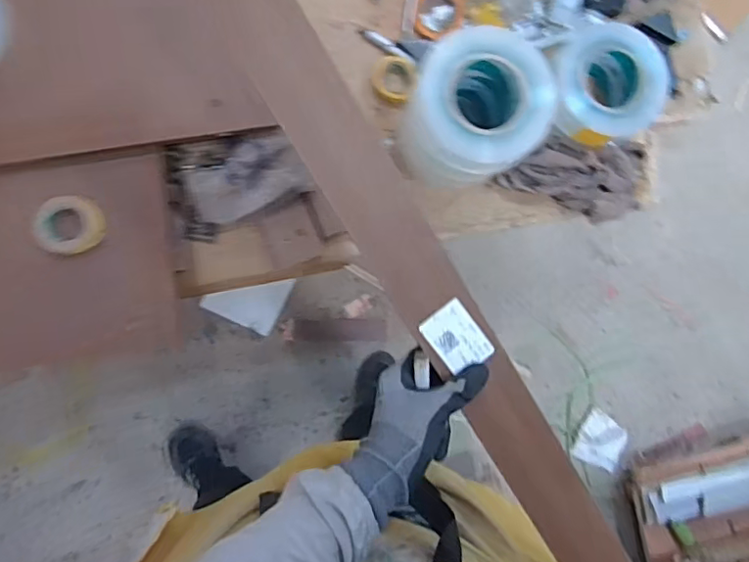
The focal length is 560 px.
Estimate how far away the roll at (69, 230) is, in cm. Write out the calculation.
Opposite edges: (32, 225), (106, 225)
Actual size ~ 7.9 cm
Apparent size = 106 - 32 = 74 px
Distance = focal length * actual size / apparent size = 560 * 7.9 / 74 = 59.8 cm
